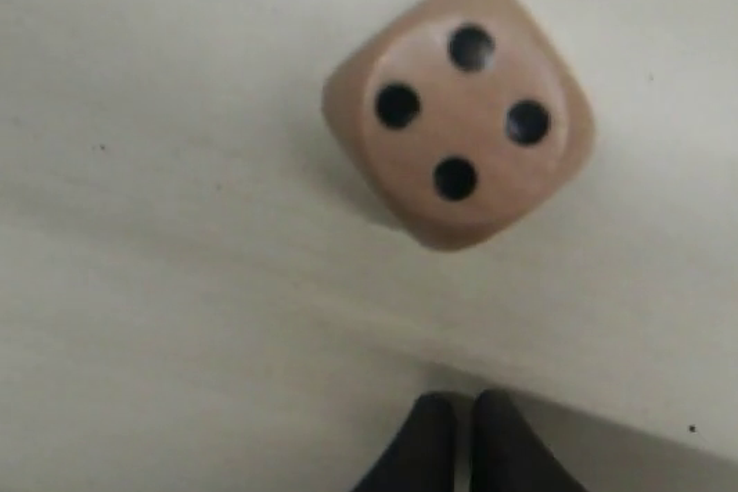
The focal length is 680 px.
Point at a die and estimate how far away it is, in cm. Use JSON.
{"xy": [457, 111], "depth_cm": 8.5}
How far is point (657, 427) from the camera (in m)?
0.127
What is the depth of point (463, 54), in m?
0.085
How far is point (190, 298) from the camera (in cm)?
11.8
